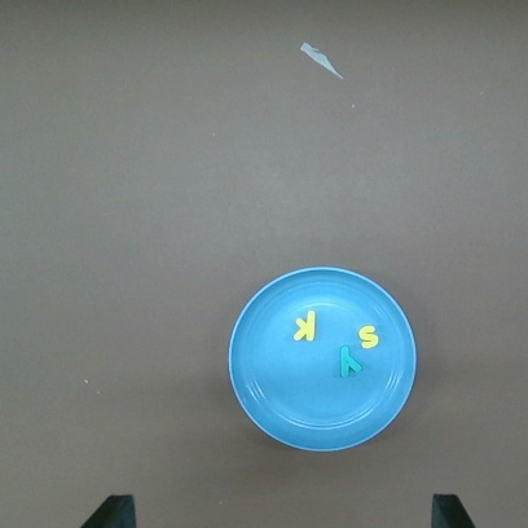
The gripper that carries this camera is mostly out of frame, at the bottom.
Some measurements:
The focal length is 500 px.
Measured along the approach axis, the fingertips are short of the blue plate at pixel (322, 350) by 38 cm.
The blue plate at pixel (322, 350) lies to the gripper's right.
